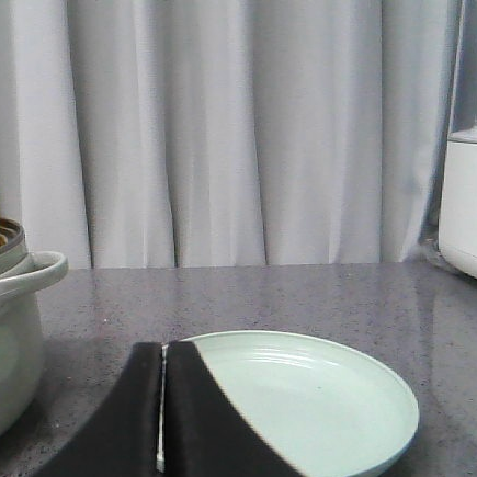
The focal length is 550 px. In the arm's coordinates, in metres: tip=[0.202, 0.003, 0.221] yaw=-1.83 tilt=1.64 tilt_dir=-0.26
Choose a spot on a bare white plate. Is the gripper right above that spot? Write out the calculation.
Bare white plate: pixel (337, 413)
Spot straight below the gripper: below the image
Gap right in the image ≈ 0.108 m
Gap up in the image ≈ 0.211 m
Image right, in the arm's axes = (cos(yaw), sin(yaw)) = (cos(-1.83), sin(-1.83)) = (-0.256, -0.967)
Image up, in the arm's axes = (-sin(yaw), cos(yaw)) = (0.967, -0.256)
Move = gap right · image right + gap up · image up = 0.108 · (-0.256, -0.967) + 0.211 · (0.967, -0.256) = (0.176, -0.158) m
Target = tip + move = (0.202, 0.003) + (0.176, -0.158) = (0.378, -0.155) m
Distance to move = √(0.176² + (-0.158)²) = 0.237 m
Lined up (within 0.02 m)? 0.237 ≥ 0.02, so no
